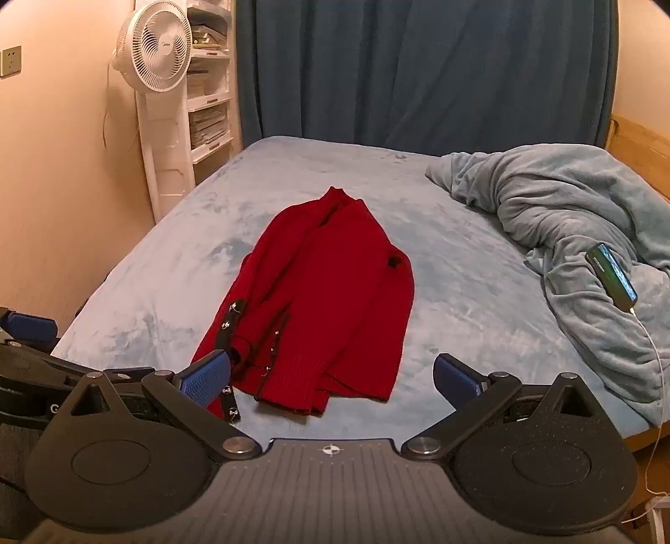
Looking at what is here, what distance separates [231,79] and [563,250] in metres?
1.643

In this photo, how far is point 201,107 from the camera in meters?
1.125

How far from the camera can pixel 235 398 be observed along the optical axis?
0.396m

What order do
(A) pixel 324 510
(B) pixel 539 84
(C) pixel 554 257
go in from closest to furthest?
(A) pixel 324 510 < (C) pixel 554 257 < (B) pixel 539 84

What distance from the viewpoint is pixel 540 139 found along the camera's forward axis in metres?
1.298

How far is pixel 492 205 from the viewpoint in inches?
36.60

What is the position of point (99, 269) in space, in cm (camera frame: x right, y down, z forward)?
(-92.4, -4.2, 98.5)

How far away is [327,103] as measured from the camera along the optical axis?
1400 mm

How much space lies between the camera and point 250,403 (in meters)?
0.396

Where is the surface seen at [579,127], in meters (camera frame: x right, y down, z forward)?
(1.396, -0.869, 1.199)

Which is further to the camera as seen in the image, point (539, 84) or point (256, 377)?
point (539, 84)

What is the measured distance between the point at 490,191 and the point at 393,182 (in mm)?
376

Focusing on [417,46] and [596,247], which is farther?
[417,46]

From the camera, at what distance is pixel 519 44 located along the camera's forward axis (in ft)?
3.324

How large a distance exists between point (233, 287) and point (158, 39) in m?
0.883

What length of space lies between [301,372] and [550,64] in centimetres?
182.1

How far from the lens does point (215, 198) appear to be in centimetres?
89.0

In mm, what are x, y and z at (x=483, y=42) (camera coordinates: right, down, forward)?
(724, -1151, 1054)

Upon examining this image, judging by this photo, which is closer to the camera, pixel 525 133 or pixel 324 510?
pixel 324 510

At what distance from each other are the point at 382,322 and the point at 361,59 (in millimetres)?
1348

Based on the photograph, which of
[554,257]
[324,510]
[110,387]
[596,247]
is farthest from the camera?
[554,257]

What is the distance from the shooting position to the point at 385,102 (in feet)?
4.575

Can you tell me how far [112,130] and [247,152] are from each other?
62.3 centimetres
